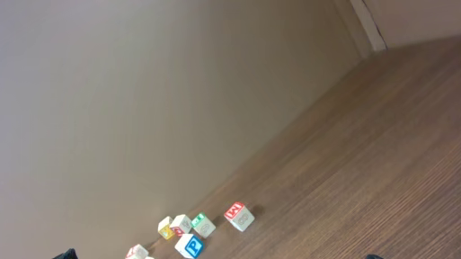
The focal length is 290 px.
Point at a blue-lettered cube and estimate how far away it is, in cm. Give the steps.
Position in the image: (190, 244)
Opposite edges: (179, 239), (199, 253)
Size in the image = √((199 - 179)² + (253 - 239)²) = 24 px
Real size ≈ 4.1 cm
Depth = focal length · real size / size in the image = 290 · 4.1 / 24 = 49.5 cm
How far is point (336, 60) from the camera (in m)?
0.660
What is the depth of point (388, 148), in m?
0.387
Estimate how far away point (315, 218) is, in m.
0.374
